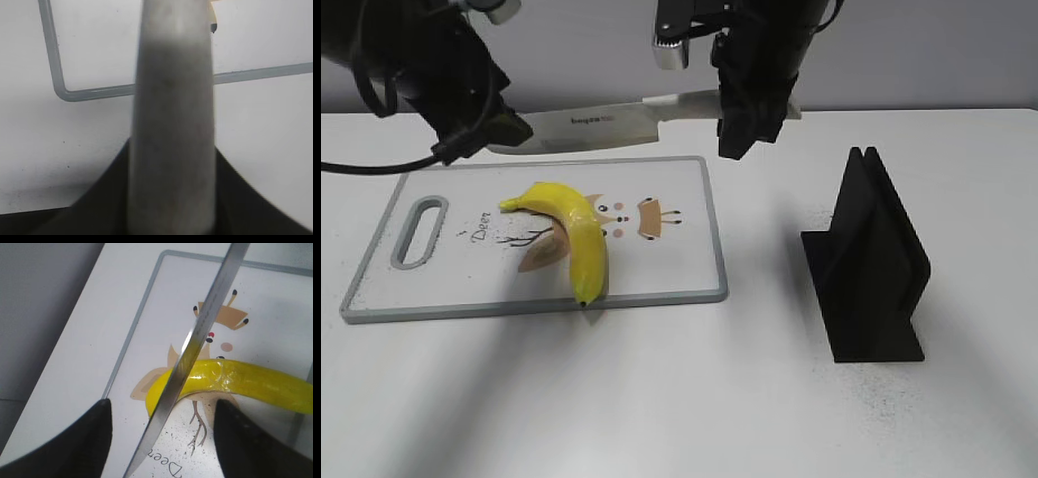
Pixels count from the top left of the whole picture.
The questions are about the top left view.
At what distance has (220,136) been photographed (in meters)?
0.264

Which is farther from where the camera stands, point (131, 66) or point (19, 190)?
point (19, 190)

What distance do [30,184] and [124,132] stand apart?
0.084m

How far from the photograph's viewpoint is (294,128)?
26.4 cm

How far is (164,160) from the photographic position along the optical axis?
7.9 centimetres

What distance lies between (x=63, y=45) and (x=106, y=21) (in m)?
0.035

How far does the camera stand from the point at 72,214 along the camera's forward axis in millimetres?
78

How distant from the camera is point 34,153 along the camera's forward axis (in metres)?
0.261

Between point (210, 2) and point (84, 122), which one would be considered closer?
point (210, 2)

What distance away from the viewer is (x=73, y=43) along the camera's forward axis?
0.238m

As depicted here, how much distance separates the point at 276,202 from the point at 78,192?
164 mm

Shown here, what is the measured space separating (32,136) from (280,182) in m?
0.202

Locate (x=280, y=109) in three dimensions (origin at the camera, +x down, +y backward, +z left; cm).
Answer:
(-0.6, -25.9, -9.9)

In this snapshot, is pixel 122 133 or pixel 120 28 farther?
pixel 122 133

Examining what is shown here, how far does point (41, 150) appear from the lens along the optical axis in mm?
261

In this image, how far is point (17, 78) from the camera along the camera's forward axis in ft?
0.808

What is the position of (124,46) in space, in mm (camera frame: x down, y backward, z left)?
(-52, -238, 23)

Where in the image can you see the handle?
[175, 114]
